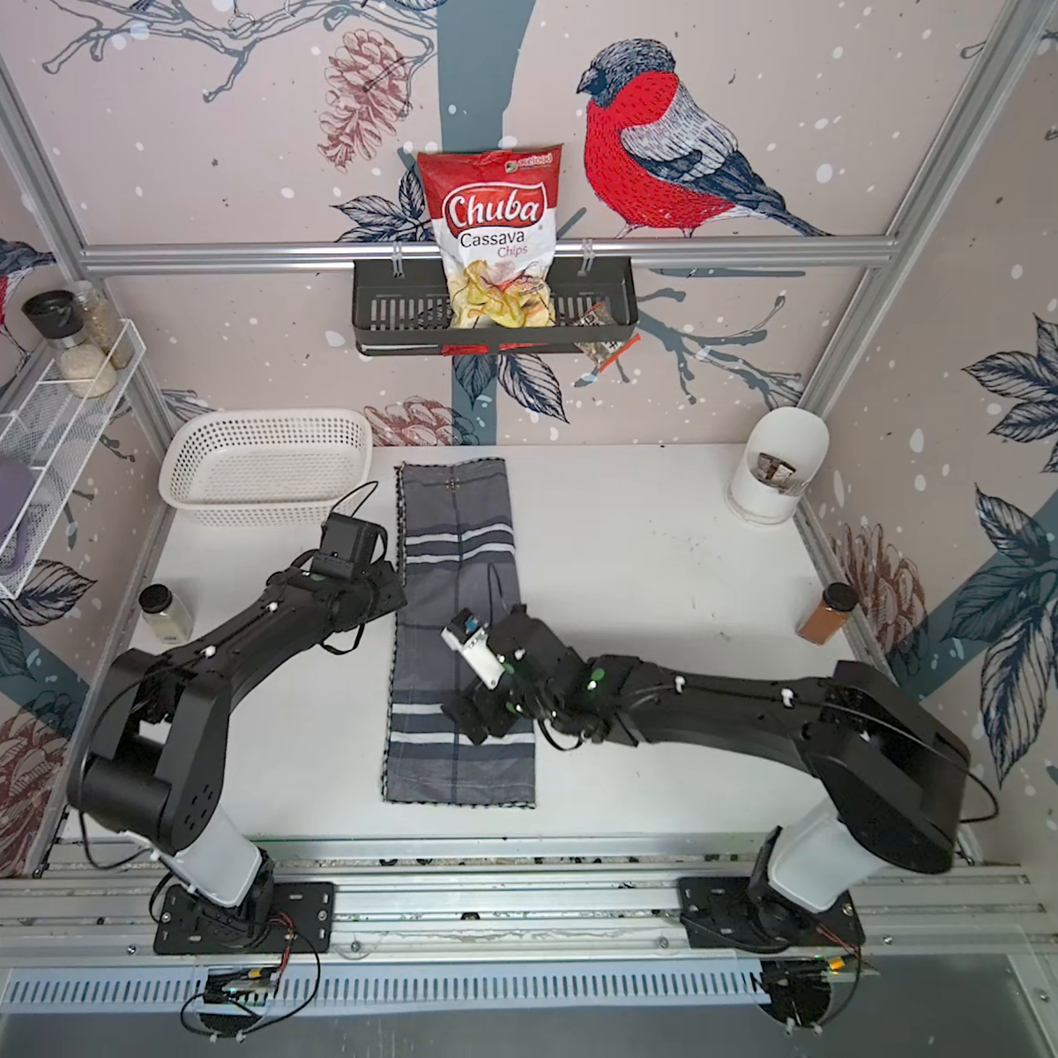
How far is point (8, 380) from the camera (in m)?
0.83
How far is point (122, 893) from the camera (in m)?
0.78
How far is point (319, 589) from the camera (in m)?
0.67
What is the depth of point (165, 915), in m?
0.74
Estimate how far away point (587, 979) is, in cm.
71.3
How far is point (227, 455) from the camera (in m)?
1.24
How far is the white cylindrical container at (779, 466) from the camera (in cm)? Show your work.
Endpoints: (755, 523), (803, 410)
Real size ≈ 20.1 cm
Size in pixels = sqrt((803 - 755)^2 + (523 - 410)^2) = 123 px
Focal length ≈ 640 px
Distance = focal length * real size / size in pixels = 640 * 20.1 / 123 = 104.6 cm
